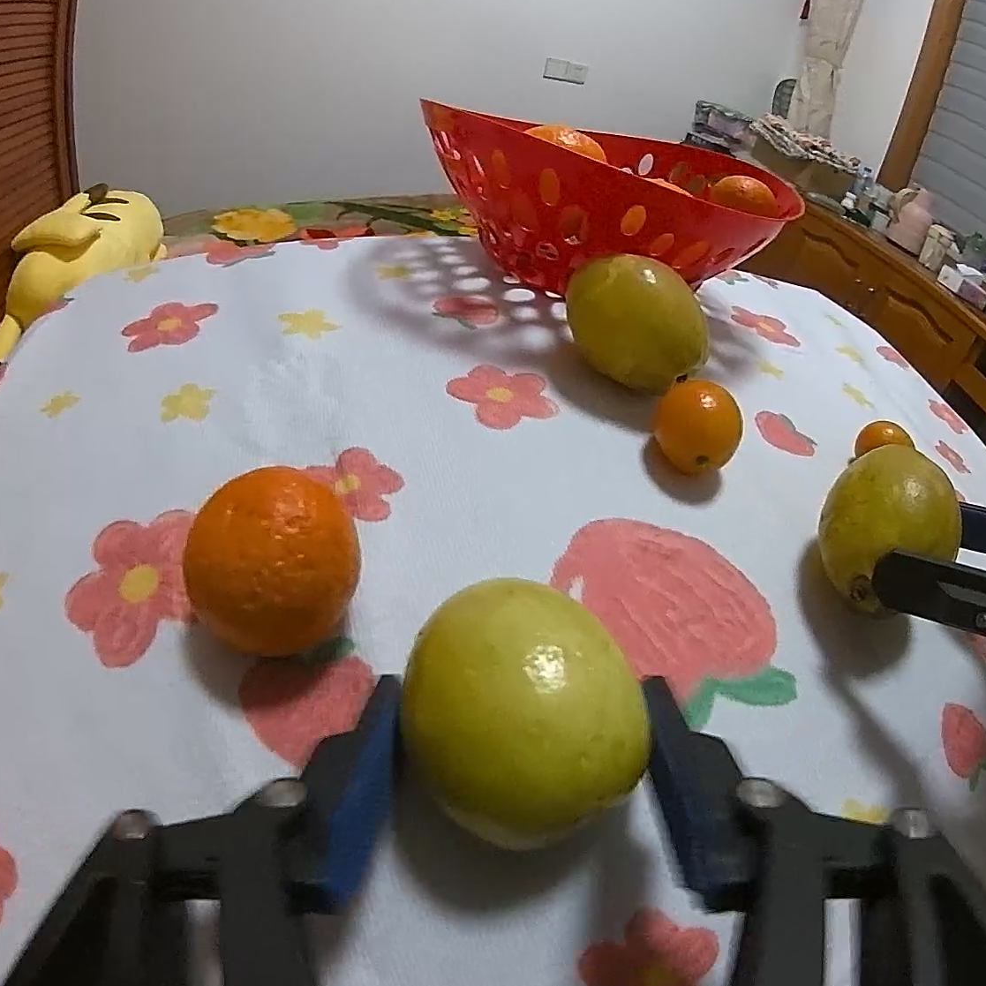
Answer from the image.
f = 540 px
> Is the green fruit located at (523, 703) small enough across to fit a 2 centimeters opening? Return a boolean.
false
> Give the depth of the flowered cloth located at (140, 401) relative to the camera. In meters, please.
0.177 meters
